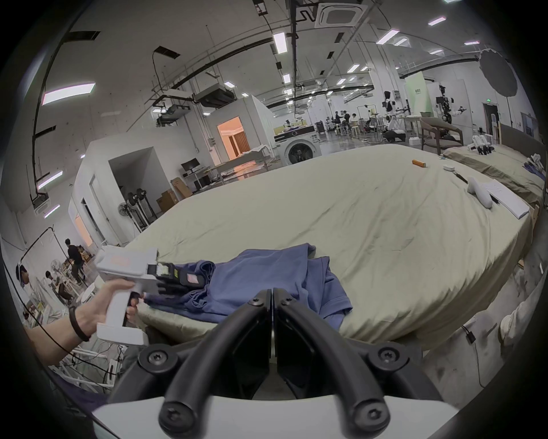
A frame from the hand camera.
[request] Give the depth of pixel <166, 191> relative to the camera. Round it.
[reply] 5.12 m
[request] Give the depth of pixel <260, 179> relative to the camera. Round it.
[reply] 1.06 m
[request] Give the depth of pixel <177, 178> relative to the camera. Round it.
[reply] 5.27 m
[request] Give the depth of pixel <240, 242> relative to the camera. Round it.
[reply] 0.44 m
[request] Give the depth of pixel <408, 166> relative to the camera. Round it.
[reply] 0.51 m
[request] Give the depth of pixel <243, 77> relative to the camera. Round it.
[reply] 6.47 m
